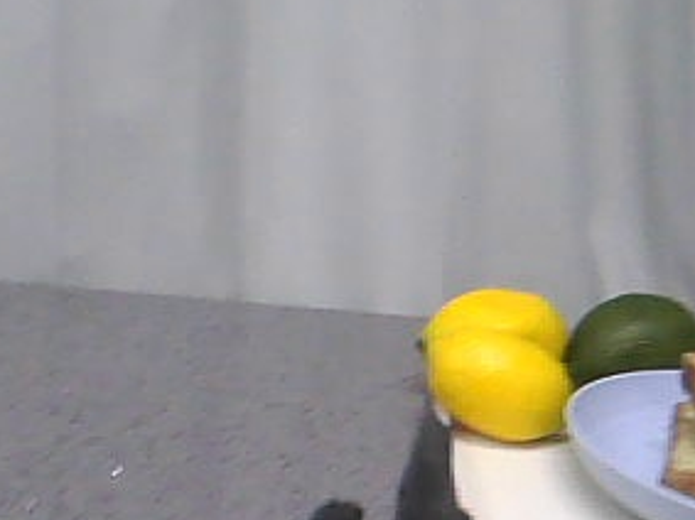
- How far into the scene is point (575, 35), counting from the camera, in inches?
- 30.8 inches
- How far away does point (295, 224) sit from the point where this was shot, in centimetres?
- 81.8 centimetres
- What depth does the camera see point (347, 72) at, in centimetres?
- 79.0 centimetres
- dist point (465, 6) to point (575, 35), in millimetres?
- 74 millimetres
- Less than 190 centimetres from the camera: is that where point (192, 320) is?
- yes
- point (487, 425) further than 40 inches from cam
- no
